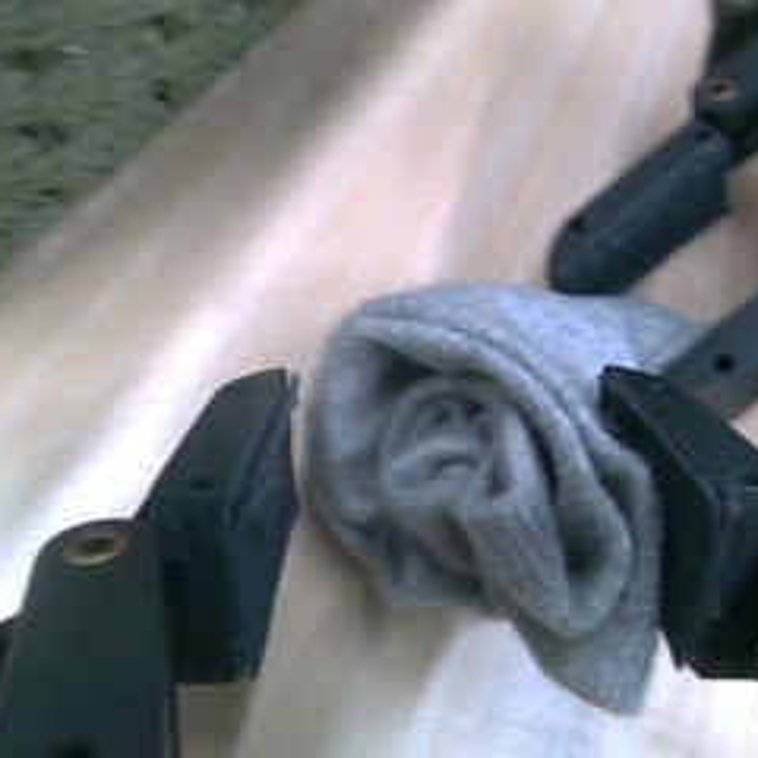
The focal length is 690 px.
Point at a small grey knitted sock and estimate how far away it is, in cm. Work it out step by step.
Location: (487, 497)
Edge pixels: (308, 465), (659, 509)
Span in the image = √((659 - 308)² + (509 - 465)²) = 354 px
Actual span ≈ 4.4 cm
Distance = focal length · actual span / span in the image = 690 · 4.4 / 354 = 8.6 cm
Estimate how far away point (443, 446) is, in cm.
8.6
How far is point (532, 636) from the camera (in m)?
0.083
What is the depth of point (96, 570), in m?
0.060
